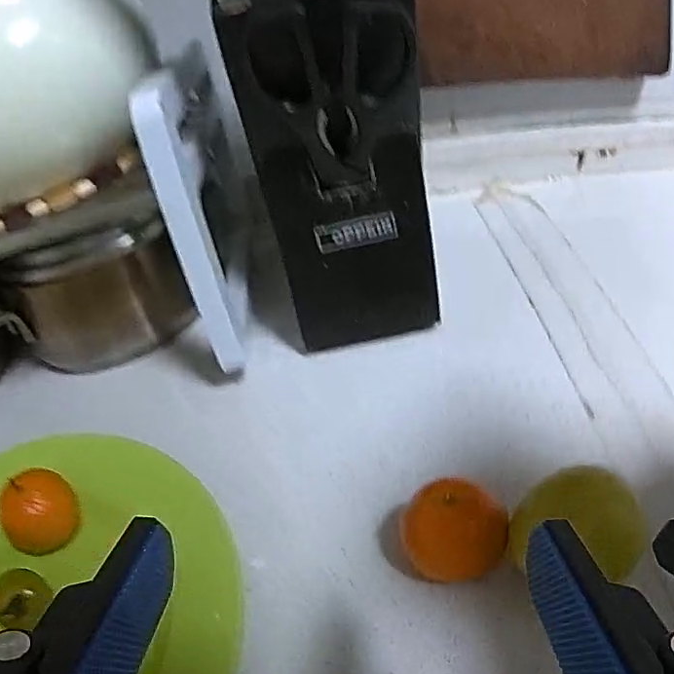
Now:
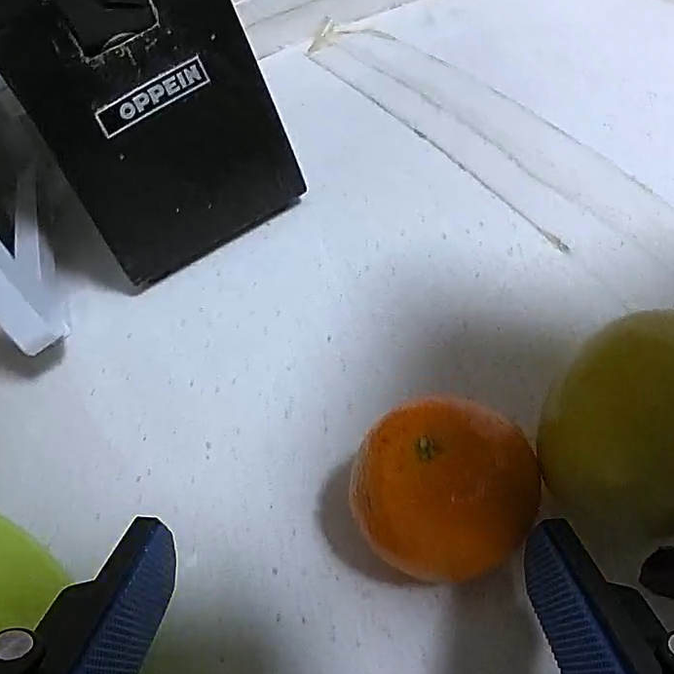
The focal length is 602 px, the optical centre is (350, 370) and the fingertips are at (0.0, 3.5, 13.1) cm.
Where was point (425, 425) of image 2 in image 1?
[451, 488]
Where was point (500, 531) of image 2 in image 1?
[480, 558]
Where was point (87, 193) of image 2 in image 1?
[294, 280]
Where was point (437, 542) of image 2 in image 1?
[443, 557]
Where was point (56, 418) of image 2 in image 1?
[220, 417]
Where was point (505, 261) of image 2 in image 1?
[548, 413]
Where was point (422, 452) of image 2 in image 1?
[445, 501]
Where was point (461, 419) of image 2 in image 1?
[473, 492]
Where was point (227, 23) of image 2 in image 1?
[417, 195]
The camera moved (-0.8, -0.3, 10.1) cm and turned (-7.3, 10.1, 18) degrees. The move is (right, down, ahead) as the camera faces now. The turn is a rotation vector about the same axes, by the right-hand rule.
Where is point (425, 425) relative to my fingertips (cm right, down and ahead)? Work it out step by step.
In image 1: (451, 488)
Lens distortion: too large to triangulate
Depth by eye ~ 12.4 cm
Right of the camera = (x - centre x) * depth / focal length = (425 - 350) * 12.4 / 602 = 1.5 cm
Down from the camera = (y - centre y) * depth / focal length = (425 - 370) * 12.4 / 602 = 1.1 cm
From the fingertips = (right, down, depth) - fingertips = (1.5, 1.1, 12.4) - (0.0, 3.5, 13.1) = (1.5, -2.4, -0.7) cm
Between the fingers? no
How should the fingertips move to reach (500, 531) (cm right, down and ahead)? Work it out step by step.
In image 1: (480, 558)
Lens distortion: too large to triangulate
Depth by eye ~ 11.7 cm
Right of the camera ~ 3.1 cm
Down from the camera ~ 3.3 cm
From the fingertips = (right, down, depth) - fingertips = (3.1, 3.3, 11.7) - (0.0, 3.5, 13.1) = (3.1, -0.2, -1.4) cm
Between the fingers? maybe
